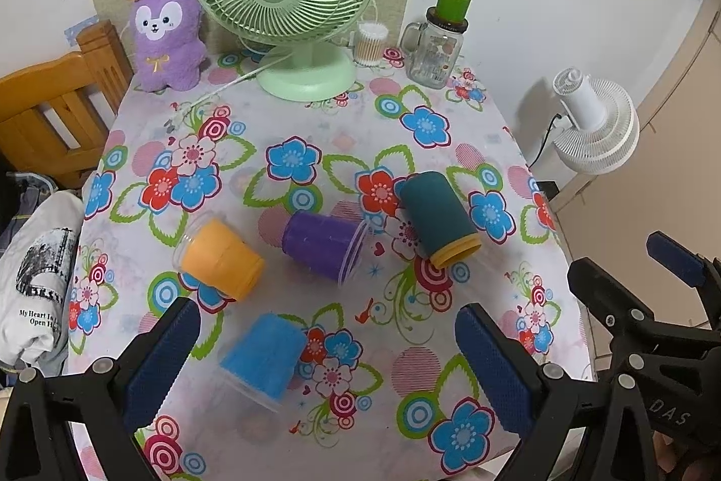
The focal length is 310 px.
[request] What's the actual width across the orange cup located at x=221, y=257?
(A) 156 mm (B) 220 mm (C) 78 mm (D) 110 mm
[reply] C
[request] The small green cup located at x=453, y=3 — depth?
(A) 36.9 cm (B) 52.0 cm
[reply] A
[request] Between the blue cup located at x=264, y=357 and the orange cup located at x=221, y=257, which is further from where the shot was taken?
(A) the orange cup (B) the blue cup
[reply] A
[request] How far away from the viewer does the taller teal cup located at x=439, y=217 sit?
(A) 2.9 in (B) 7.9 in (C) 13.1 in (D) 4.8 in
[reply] C
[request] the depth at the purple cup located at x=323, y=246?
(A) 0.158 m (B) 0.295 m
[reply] B
